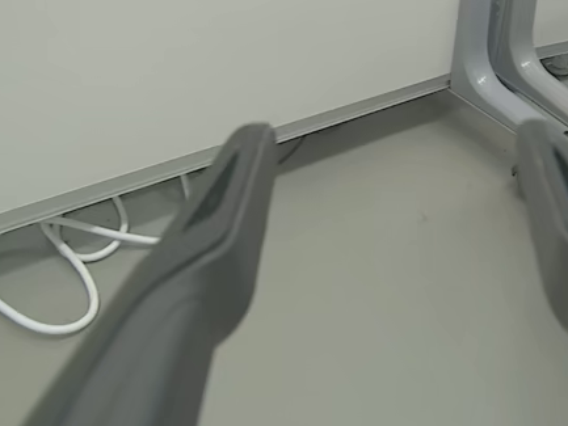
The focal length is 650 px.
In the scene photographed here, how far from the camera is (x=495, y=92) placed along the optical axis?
710 mm

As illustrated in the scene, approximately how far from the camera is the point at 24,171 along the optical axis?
0.57m

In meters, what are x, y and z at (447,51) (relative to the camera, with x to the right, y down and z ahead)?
(0.189, -0.186, 0.714)

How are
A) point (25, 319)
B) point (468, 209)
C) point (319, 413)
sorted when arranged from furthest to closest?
point (468, 209) > point (25, 319) > point (319, 413)

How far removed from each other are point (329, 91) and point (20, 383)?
0.36 metres

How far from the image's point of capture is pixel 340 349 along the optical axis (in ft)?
1.84

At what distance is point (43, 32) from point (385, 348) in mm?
367

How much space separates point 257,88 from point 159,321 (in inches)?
22.06

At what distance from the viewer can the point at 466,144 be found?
75.6 cm

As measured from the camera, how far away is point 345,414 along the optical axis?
0.52m

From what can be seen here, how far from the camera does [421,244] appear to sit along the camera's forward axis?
0.64 m

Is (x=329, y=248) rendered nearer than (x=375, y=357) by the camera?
No

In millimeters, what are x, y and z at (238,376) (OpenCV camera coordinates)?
(-32, 127, 551)

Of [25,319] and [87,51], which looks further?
[25,319]

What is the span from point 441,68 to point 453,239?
21.2cm

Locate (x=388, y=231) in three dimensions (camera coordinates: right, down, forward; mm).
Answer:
(107, 19, 657)

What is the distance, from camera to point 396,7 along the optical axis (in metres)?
0.64

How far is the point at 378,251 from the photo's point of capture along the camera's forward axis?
25.17 inches

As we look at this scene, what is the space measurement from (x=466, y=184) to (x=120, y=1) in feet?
1.33

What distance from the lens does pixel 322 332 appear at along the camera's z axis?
22.67 inches

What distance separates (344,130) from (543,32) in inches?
11.74

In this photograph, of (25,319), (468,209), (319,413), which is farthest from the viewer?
(468,209)
